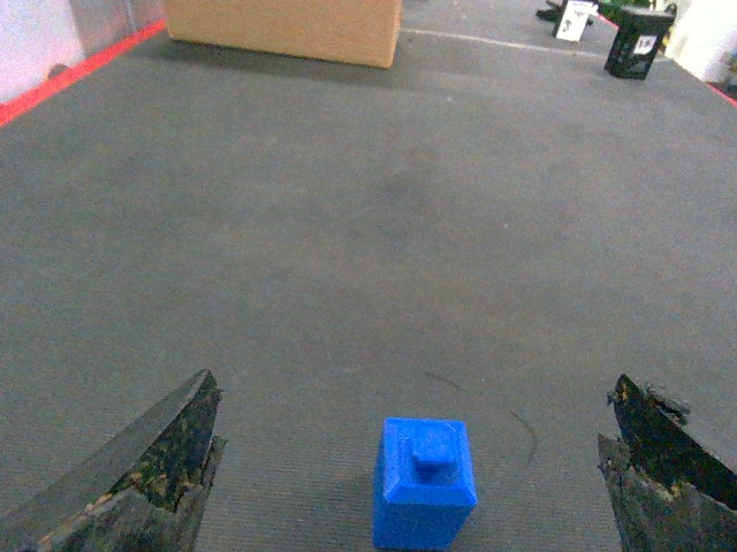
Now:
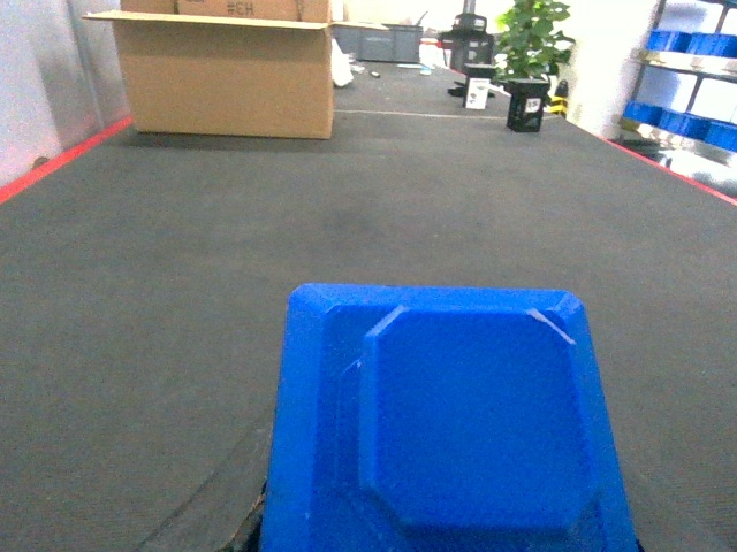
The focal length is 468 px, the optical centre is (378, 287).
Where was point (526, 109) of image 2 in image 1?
[635, 50]
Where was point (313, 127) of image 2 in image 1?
[373, 51]
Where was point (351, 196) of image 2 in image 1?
[408, 153]
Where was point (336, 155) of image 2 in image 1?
[396, 92]
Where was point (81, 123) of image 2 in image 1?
[108, 23]
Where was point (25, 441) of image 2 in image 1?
out of view
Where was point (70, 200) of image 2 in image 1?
[79, 128]
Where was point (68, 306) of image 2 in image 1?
[45, 285]
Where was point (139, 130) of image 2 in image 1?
[173, 38]
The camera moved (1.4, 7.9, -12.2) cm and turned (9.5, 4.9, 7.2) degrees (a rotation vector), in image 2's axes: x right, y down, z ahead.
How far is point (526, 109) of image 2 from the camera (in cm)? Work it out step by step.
In image 1: (635, 50)
Lens distortion: small
Without the rotation = (635, 50) rotated by (-9.5, -4.9, -7.2) degrees = (547, 123)
Shift in x = 547 − 526 = 21 px
Pixels from centre = 547 − 378 = 169 px
Depth = (focal length × move right − pixels from centre × move ahead) ÷ shift = (468 × 1.4 − 169 × (-12.2)) ÷ 21 = (655.2 − (-2061.8)) ÷ 21 = 2717 ÷ 21 = 129.4 cm
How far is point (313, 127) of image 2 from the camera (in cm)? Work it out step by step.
In image 1: (373, 51)
Lens distortion: small
Without the rotation = (373, 51) rotated by (-9.5, -4.9, -7.2) degrees = (311, 145)
Shift in y = 145 − 127 = 18 px
Pixels from centre = 145 − 287 = -142 px
Depth = (focal length × move down − pixels from centre × move ahead) ÷ shift = (468 × 7.9 − (-142) × (-12.2)) ÷ 18 = (3697.2 − 1732.4) ÷ 18 = 1964.8 ÷ 18 = 109.2 cm
